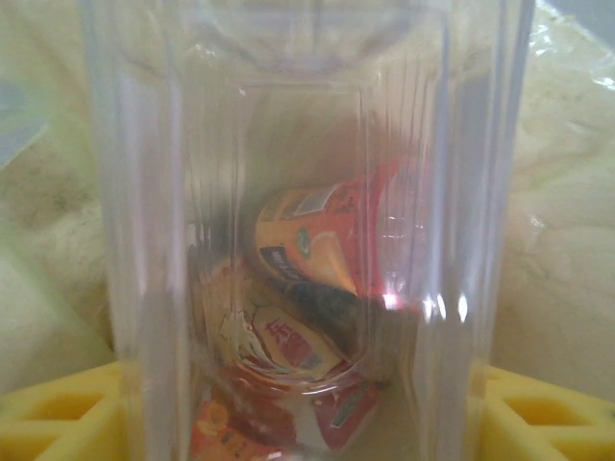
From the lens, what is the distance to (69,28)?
4.52 inches

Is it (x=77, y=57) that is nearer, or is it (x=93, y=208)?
(x=77, y=57)

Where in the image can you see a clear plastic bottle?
(307, 192)

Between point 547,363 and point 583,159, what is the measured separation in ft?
0.302

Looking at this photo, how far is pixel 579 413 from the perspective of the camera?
6.5 cm

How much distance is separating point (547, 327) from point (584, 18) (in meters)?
0.121

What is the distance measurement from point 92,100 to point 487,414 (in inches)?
6.57

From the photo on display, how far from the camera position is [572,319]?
0.495 ft

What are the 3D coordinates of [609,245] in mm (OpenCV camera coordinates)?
(106, 4, 128)

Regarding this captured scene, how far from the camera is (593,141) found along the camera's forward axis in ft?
0.396

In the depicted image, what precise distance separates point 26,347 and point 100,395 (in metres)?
0.139

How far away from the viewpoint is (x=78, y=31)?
0.119 meters

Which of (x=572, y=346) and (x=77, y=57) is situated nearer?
(x=77, y=57)

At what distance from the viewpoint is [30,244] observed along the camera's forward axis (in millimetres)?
164

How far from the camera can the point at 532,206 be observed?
152 mm

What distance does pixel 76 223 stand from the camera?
0.184m

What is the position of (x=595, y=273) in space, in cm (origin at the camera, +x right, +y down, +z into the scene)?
(10.7, 1.4, 13.6)

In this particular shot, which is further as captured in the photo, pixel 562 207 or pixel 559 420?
pixel 562 207
